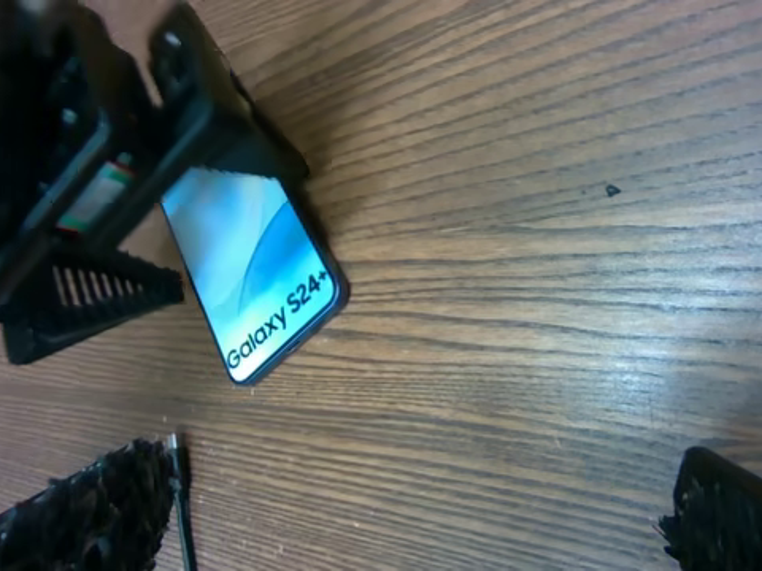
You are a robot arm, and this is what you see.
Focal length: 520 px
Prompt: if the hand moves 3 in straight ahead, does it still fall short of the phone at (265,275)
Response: yes

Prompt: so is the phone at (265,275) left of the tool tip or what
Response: yes

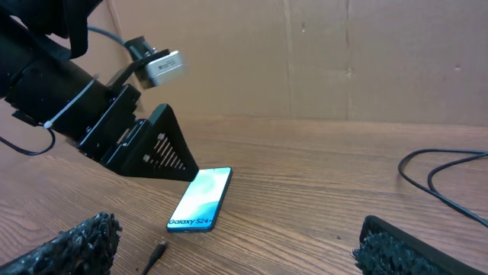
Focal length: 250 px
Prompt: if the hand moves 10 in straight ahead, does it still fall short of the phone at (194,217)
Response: no

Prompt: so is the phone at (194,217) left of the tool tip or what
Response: yes

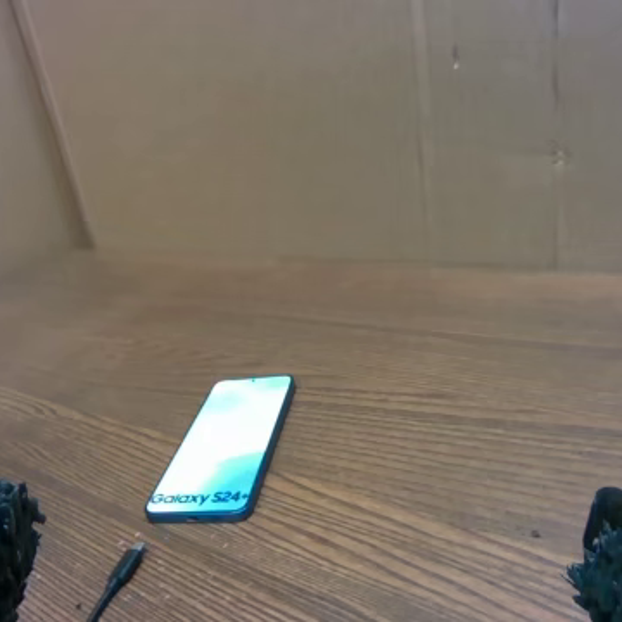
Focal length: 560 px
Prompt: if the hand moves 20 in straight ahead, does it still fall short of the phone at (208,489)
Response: no

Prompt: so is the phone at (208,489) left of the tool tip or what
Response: yes

